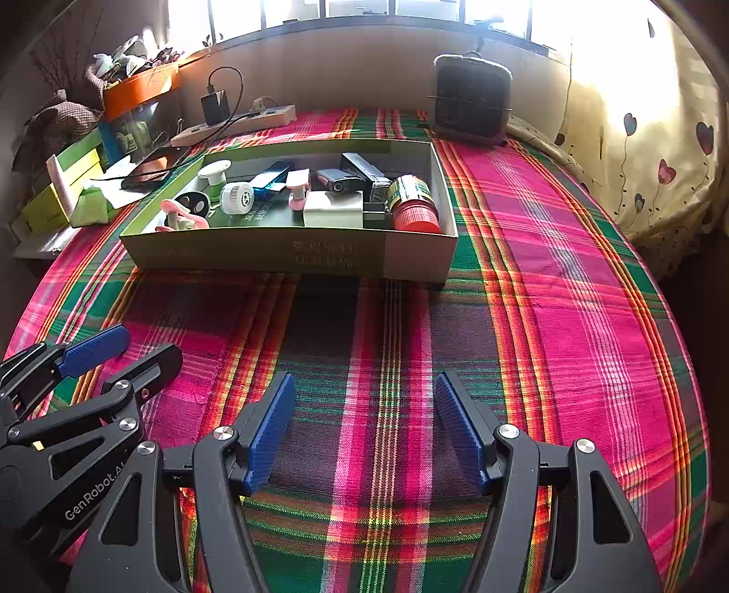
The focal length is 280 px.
What distance is the surface at [224, 286] from the camera at, in cm?
Answer:
16.6
In this image, is the surface at [181, 140] over 70 centimeters away from the camera? (Y/N)
Answer:
N
Going by depth from the camera, is the surface at [329, 532] the nearer one relative to the surface at [236, 131]? (Y/N)
Answer:
Y
Ranking the surface at [277, 127] and the surface at [269, 423] by distance from the camera, which comes out farther?
Answer:
surface at [277, 127]
